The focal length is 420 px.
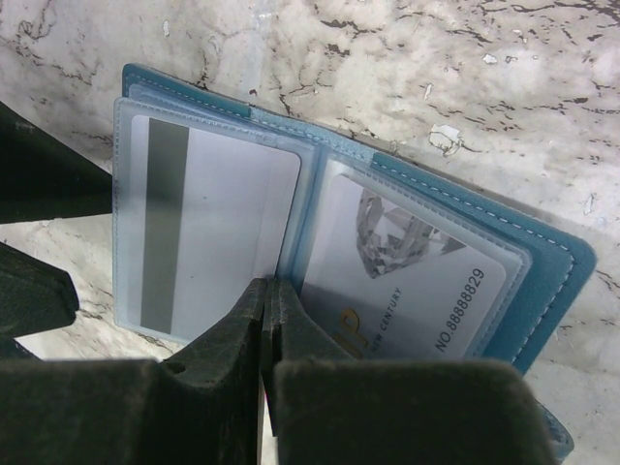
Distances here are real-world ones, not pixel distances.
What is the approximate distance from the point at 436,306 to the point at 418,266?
11mm

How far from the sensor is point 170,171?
133 mm

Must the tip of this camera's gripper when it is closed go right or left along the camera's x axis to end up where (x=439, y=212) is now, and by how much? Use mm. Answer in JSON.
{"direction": "right", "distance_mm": 47}

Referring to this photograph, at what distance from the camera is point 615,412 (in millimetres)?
119

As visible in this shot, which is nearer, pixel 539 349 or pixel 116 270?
pixel 539 349

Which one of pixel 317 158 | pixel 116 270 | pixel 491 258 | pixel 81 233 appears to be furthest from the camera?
pixel 81 233

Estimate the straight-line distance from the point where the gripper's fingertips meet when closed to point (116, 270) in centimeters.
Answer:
5.9

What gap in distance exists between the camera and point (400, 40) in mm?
111

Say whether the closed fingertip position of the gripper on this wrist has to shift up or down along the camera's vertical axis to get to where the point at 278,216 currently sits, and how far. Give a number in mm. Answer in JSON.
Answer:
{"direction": "up", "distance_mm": 24}

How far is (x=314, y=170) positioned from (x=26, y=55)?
14.4 centimetres

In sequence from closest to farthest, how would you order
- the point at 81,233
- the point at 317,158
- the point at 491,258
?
the point at 491,258
the point at 317,158
the point at 81,233

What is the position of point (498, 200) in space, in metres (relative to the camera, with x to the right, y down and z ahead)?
(0.050, -0.009, 0.114)

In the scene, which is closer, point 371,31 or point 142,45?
point 371,31

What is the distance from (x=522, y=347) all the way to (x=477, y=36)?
83 millimetres

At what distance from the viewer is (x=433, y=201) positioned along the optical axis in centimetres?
11.6

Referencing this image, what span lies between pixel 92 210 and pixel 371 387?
0.463ft

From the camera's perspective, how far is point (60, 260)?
21.5 centimetres

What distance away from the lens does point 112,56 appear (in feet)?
0.507

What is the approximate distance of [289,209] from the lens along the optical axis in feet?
0.439

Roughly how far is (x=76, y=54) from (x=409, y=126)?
135mm

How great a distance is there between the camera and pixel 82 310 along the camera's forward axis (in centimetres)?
22.2

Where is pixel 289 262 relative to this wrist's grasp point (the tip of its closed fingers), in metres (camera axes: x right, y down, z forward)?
(0.007, -0.009, -0.007)

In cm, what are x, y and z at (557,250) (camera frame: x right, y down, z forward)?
(6.2, 0.5, 10.8)

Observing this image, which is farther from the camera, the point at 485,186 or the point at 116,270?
the point at 116,270

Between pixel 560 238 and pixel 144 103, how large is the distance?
123 mm

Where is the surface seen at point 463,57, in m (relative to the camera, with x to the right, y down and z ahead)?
(0.038, -0.044, 0.107)

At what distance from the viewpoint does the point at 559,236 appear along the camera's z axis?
109mm
